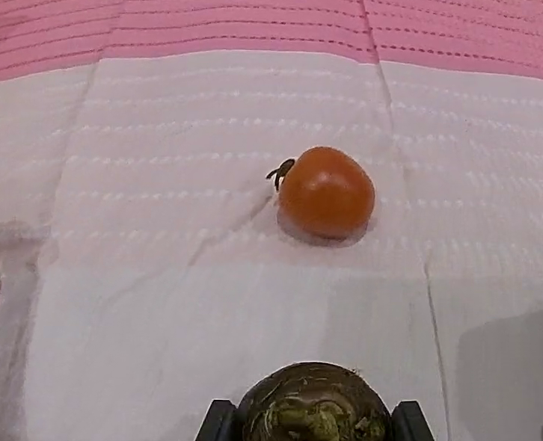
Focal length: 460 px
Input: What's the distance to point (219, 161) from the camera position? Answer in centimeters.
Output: 19.9
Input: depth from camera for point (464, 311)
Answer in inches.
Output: 6.3
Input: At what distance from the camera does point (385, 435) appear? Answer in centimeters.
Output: 10.0
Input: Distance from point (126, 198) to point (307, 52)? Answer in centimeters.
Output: 12.9
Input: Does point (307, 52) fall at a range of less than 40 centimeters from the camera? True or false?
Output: true
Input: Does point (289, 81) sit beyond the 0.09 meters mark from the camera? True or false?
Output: true
